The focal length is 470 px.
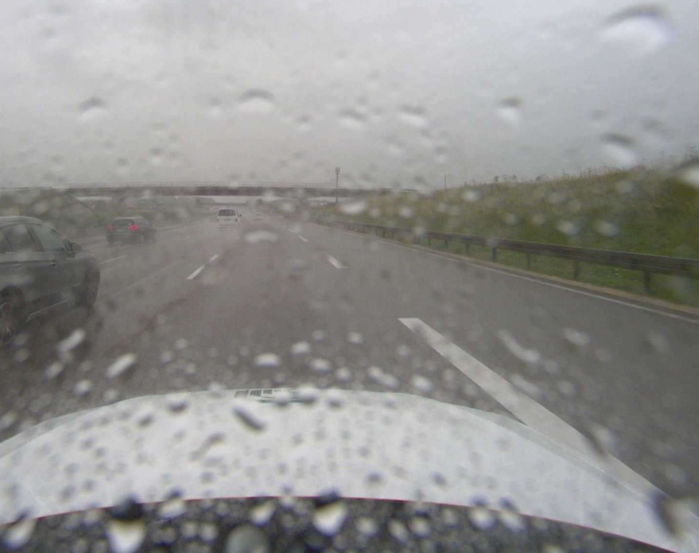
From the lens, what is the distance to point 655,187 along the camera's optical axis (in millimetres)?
17624

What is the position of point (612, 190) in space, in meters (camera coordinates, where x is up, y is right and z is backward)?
(3.30, 9.61, -19.43)

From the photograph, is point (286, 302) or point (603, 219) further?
point (603, 219)

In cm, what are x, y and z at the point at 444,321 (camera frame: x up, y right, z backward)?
(-57, 124, -695)

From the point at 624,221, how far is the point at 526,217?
5.57m

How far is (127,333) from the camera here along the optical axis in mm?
5715

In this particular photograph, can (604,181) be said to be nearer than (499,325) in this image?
No

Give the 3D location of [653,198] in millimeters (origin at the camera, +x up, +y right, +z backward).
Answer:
(2586, 9523, -16886)

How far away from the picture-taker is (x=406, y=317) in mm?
7108

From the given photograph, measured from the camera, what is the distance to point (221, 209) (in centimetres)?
3733

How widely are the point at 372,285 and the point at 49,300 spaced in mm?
6129

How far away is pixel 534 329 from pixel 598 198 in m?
15.3

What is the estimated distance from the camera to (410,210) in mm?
39104

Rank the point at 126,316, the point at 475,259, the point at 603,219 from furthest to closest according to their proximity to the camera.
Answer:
1. the point at 603,219
2. the point at 475,259
3. the point at 126,316

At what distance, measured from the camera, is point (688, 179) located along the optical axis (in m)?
16.8

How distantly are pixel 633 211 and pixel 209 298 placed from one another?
48.8ft

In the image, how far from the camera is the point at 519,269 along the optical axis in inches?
514

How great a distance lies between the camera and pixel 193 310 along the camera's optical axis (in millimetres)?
7283

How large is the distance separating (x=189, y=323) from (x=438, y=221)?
89.1ft

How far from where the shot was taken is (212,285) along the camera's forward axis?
9609mm

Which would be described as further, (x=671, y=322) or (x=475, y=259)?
(x=475, y=259)

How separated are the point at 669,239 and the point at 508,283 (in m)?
7.03

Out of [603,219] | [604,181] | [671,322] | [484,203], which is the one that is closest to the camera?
[671,322]
